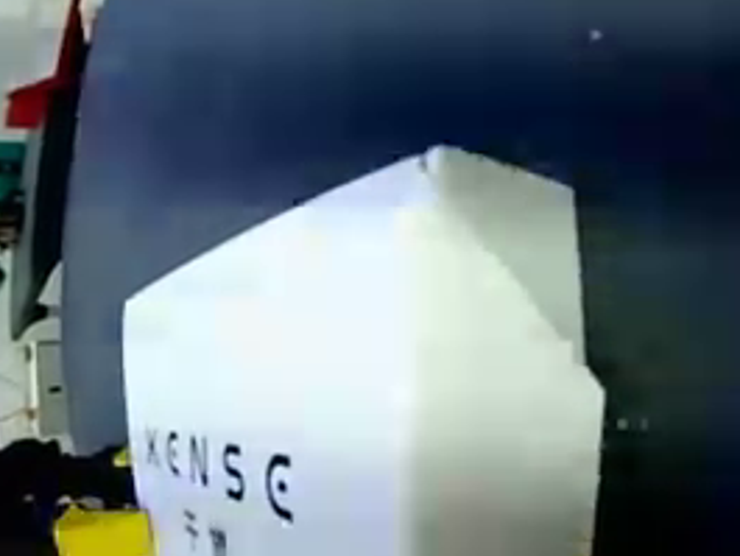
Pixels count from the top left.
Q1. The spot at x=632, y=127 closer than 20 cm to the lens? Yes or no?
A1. Yes.

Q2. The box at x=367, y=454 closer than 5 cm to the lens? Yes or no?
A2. No.

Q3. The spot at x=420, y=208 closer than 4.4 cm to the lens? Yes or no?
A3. No.

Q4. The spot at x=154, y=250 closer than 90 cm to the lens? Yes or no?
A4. Yes.

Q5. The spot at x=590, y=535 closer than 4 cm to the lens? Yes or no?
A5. No.

